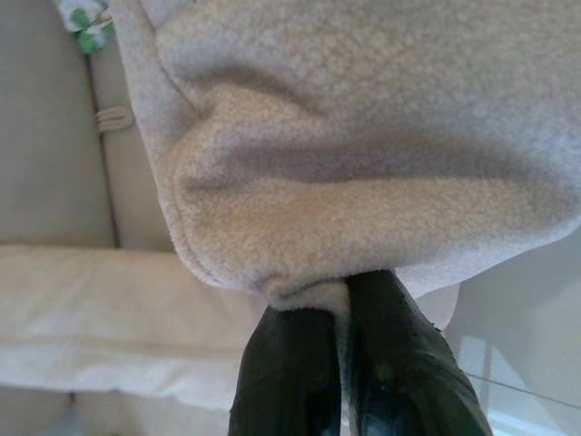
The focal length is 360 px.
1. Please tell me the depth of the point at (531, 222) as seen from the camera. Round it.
approx. 3 inches
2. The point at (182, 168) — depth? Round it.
approx. 3 inches
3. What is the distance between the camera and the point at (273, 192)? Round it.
approx. 3 inches
